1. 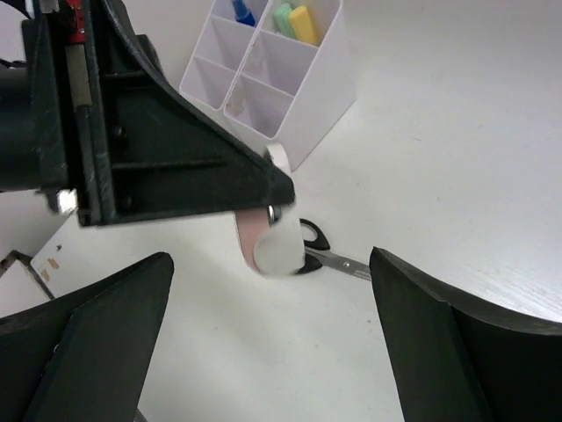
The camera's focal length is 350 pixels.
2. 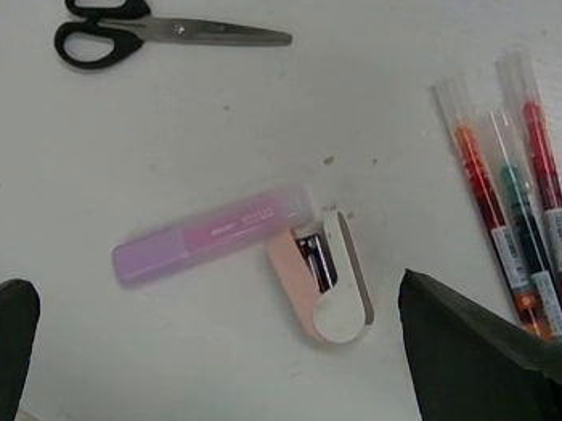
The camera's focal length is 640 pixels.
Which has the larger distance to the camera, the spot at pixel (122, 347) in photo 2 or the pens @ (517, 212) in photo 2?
the spot at pixel (122, 347) in photo 2
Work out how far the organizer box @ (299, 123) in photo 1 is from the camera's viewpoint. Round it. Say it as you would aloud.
thirty-nine centimetres
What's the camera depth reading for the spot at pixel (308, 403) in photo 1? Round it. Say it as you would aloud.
thirty-two centimetres
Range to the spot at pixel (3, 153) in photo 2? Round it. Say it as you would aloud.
forty-one centimetres
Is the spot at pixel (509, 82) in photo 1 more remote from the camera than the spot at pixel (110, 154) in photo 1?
yes
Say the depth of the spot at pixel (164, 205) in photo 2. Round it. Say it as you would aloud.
thirty-seven centimetres
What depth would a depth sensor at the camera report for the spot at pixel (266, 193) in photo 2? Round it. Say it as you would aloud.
thirty-five centimetres
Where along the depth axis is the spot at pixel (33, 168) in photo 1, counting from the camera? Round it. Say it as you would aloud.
fifteen centimetres
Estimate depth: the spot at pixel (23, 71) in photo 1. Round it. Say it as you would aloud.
fifteen centimetres
